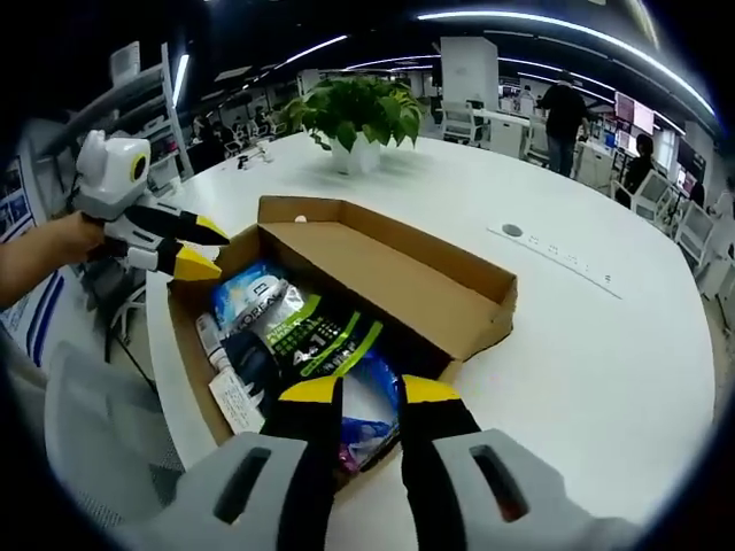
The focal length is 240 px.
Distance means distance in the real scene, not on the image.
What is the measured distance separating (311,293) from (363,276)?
0.060 meters

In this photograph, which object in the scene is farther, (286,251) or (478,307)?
(286,251)

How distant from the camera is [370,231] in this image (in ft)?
1.203

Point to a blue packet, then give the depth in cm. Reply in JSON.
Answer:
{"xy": [371, 395], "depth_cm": 17.1}

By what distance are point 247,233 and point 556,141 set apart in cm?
282.1

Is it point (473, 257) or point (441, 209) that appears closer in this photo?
point (473, 257)

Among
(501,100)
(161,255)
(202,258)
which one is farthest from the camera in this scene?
(501,100)

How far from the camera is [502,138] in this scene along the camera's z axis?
7.350ft

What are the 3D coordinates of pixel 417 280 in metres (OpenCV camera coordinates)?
(0.053, 0.010, 0.256)

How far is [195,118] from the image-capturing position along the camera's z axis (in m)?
4.034

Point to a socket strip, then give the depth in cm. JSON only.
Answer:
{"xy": [554, 247], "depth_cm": 33.9}

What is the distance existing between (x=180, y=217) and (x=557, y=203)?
29.40 inches

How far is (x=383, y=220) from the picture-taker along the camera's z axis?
0.350 m

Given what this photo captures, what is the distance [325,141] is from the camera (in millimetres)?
723

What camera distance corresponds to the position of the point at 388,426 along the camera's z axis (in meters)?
0.142

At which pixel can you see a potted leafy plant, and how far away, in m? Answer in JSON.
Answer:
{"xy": [358, 114], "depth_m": 0.497}

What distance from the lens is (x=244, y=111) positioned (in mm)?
4728

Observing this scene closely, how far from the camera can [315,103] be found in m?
0.480

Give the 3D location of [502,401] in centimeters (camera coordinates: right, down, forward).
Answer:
(12.9, 12.5, 18.2)

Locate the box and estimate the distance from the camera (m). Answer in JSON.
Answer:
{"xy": [492, 312], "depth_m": 0.224}

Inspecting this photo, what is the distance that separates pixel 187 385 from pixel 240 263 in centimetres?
18.2
